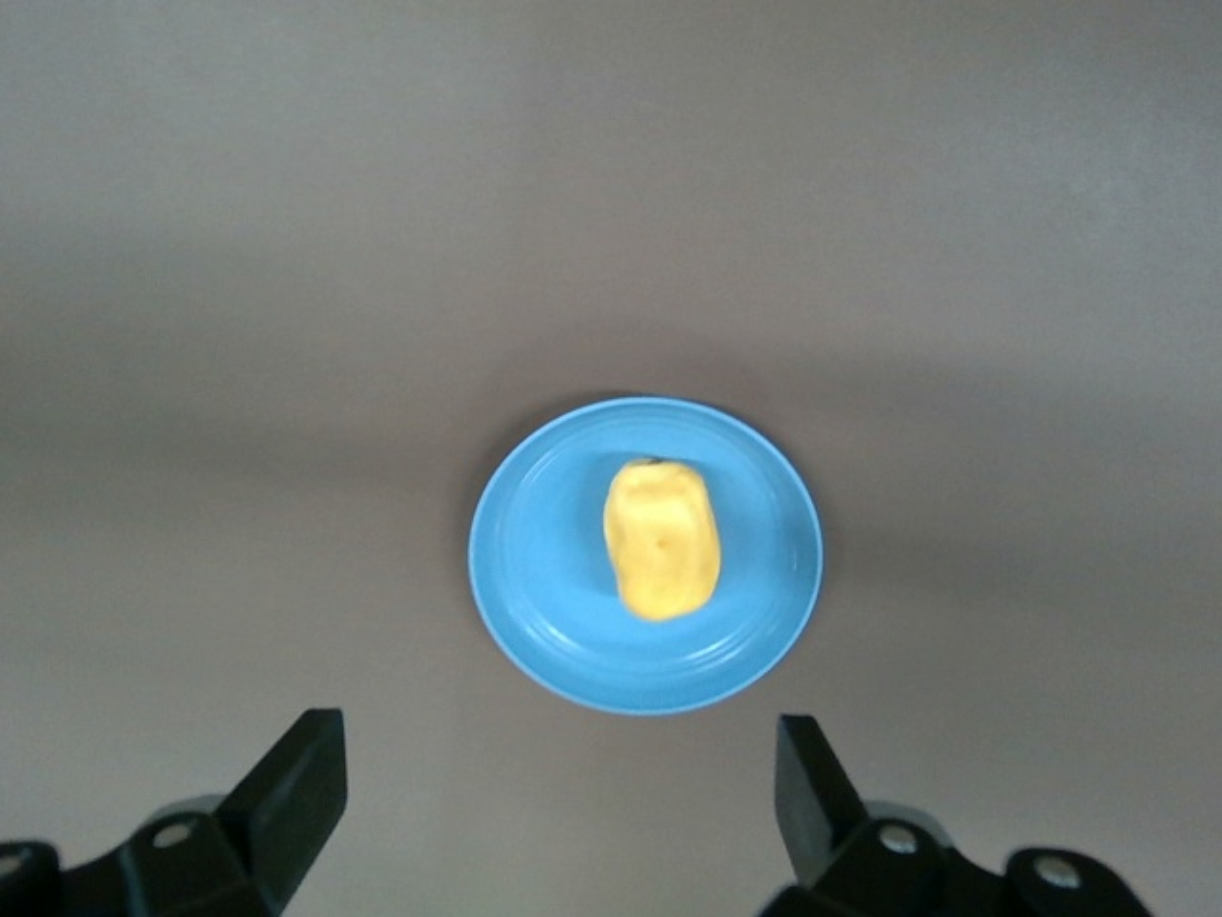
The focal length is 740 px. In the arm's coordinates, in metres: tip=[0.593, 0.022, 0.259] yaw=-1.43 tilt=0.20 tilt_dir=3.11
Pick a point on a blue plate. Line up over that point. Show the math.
Blue plate: pixel (548, 602)
Where the gripper would land: (605, 428)
Offset right in the picture ≈ -0.037 m
Offset up in the picture ≈ -0.108 m
Picture right, in the arm's axes = (cos(yaw), sin(yaw)) = (cos(-1.43), sin(-1.43)) = (0.140, -0.990)
Picture up, in the arm's axes = (-sin(yaw), cos(yaw)) = (0.990, 0.140)
Move = offset right · picture right + offset up · picture up = -0.037 · (0.140, -0.990) + (-0.108) · (0.990, 0.140) = (-0.112, 0.022) m
Target = tip + move = (0.593, 0.022) + (-0.112, 0.022) = (0.481, 0.044) m
Distance to move = √((-0.112)² + 0.022²) = 0.114 m
Lined up to begin with (within 0.02 m)? 0.114 ≥ 0.02, so no
